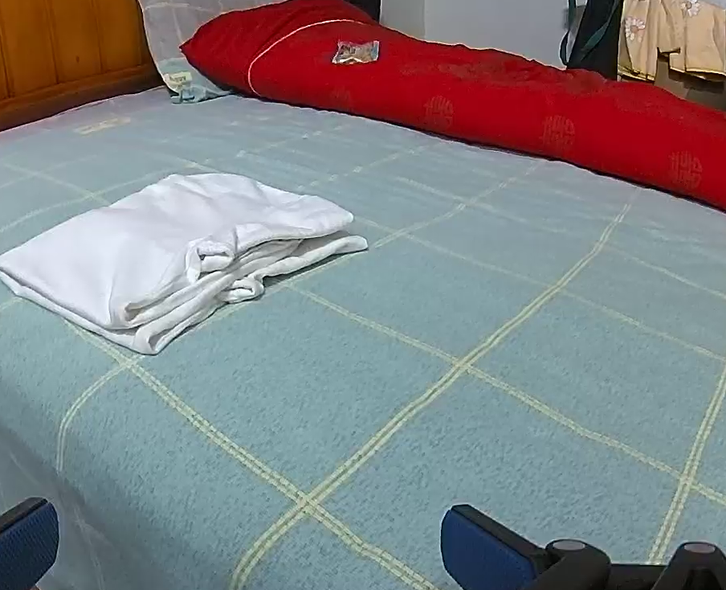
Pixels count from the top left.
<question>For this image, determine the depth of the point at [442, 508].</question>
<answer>Depth: 293 mm.</answer>
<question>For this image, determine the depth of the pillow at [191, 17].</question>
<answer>Depth: 1367 mm.</answer>
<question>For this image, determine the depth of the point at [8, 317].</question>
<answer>Depth: 439 mm.</answer>
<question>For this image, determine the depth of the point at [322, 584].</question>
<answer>Depth: 259 mm.</answer>
